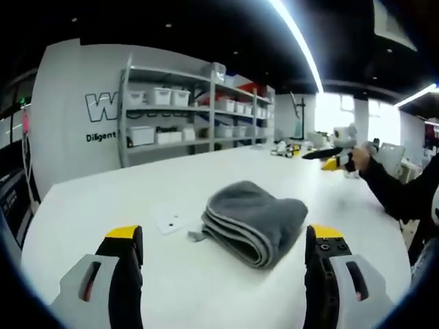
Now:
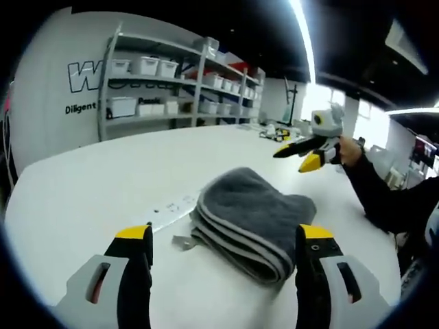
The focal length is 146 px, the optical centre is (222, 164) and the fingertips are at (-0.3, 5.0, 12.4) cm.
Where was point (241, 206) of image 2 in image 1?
[240, 207]
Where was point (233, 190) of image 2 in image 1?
[235, 197]
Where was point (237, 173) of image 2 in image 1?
[239, 185]
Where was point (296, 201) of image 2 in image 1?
[286, 202]
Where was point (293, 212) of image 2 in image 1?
[281, 210]
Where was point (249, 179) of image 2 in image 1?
[248, 189]
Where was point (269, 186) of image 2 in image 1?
[265, 193]
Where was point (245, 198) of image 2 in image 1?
[244, 201]
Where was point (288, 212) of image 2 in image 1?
[277, 210]
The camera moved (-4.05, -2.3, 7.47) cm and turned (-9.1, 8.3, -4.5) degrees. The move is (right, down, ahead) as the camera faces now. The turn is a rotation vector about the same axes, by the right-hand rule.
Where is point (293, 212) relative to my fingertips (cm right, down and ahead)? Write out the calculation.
Same point in image 1: (281, 210)
Lens distortion: too large to triangulate
Estimated depth ≈ 18.3 cm
Right of the camera ≈ 10.1 cm
Down from the camera ≈ 6.9 cm
From the fingertips = (right, down, depth) - fingertips = (10.1, 6.9, 18.3) - (-0.3, 5.0, 12.4) = (10.4, 1.9, 5.9) cm
Between the fingers? no
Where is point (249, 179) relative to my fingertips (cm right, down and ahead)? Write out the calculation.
Same point in image 1: (248, 189)
Lens distortion: small
Corrected for the turn = (248, 189) rotated by (9.1, -8.3, 4.5) degrees = (225, 166)
Shift in x = 225 - 249 = -24 px
Pixels from centre = 225 - 222 = 3 px
Depth = (focal length · move right - pixels from centre · move ahead) / shift = (146 · (-4.05) - 3 · 7.47) / (-24) = (-591.3 - 22.41) / (-24) = -613.71 / (-24) = 25.6 cm
Right of the camera ≈ 4.8 cm
Down from the camera ≈ 2.8 cm
From the fingertips = (right, down, depth) - fingertips = (4.8, 2.8, 25.6) - (-0.3, 5.0, 12.4) = (5.1, -2.2, 13.2) cm
Between the fingers? no
